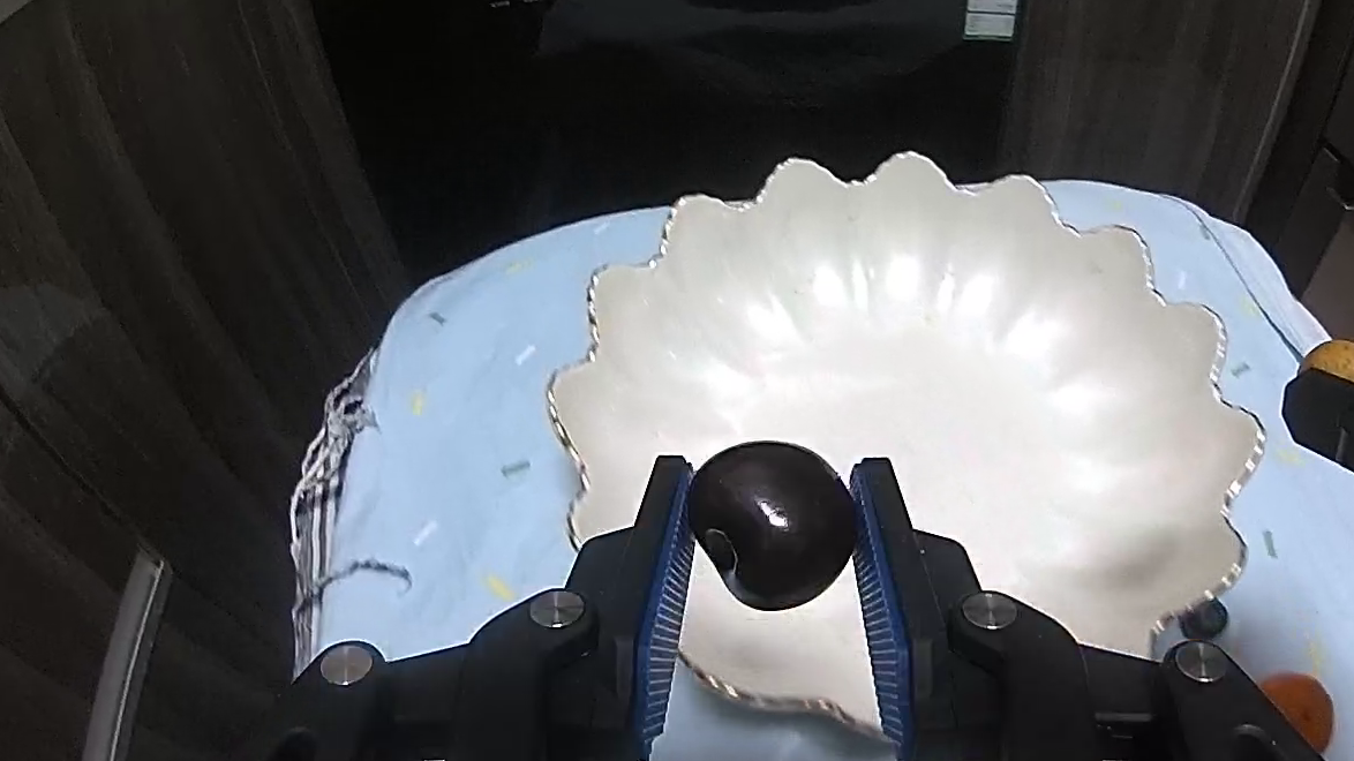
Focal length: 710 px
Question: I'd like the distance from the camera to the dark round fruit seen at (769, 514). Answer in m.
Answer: 0.106 meters

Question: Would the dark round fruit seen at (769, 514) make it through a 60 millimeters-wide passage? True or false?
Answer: true

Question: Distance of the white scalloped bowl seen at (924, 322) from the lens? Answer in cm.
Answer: 36.3 centimeters

